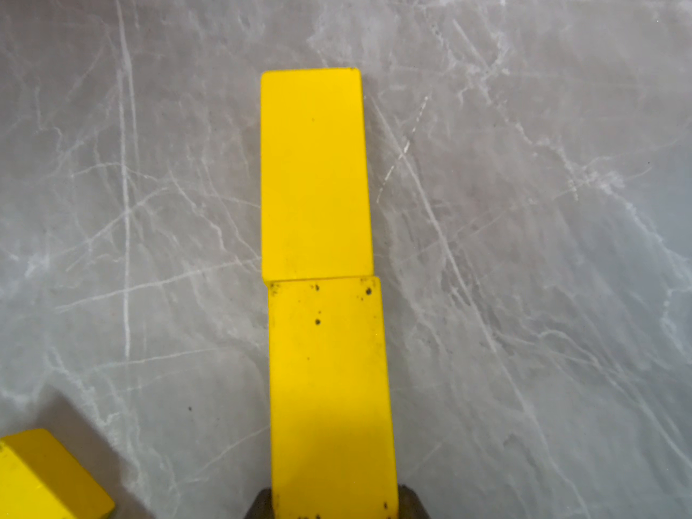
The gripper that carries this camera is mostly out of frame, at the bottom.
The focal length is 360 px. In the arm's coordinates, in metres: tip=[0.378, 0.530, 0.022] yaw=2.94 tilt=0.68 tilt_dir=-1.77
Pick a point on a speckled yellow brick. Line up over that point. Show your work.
Speckled yellow brick: pixel (329, 401)
Going straight down, the gripper lands at: (341, 510)
Offset right in the picture ≈ -0.003 m
Offset up in the picture ≈ 0.027 m
Picture right, in the arm's axes = (cos(yaw), sin(yaw)) = (cos(2.94), sin(2.94)) = (-0.980, 0.200)
Picture up, in the arm's axes = (-sin(yaw), cos(yaw)) = (-0.200, -0.980)
Move = offset right · picture right + offset up · picture up = -0.003 · (-0.980, 0.200) + 0.027 · (-0.200, -0.980) = (-0.002, -0.027) m
New position = tip + move = (0.378, 0.530) + (-0.002, -0.027) = (0.376, 0.503) m
Distance to move = √((-0.002)² + (-0.027)²) = 0.027 m
Lined up before moving (within 0.02 m)? 0.027 ≥ 0.02, so no
